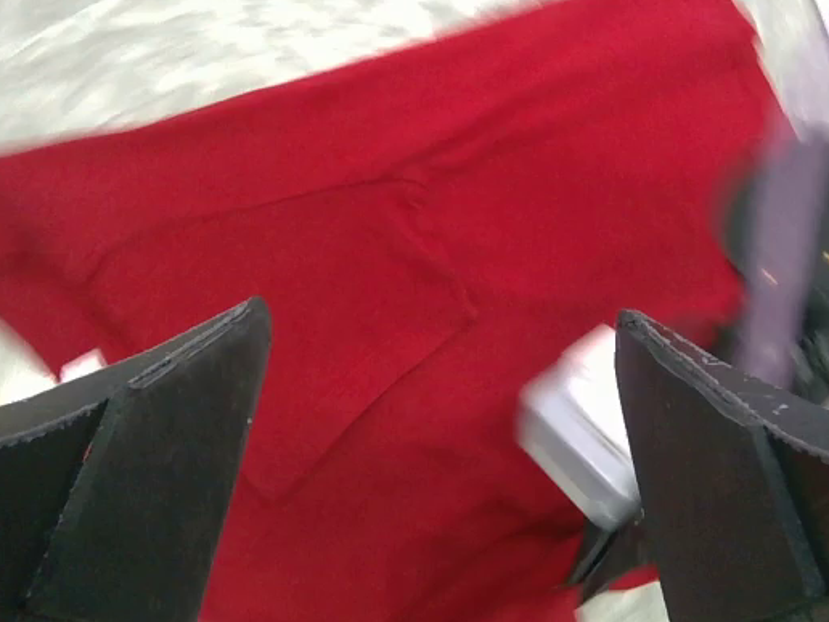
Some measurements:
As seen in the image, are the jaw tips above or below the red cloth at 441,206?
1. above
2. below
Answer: 2. below
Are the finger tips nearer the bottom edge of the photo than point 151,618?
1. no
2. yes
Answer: 1. no
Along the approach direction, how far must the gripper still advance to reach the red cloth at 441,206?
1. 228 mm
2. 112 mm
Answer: 1. 228 mm
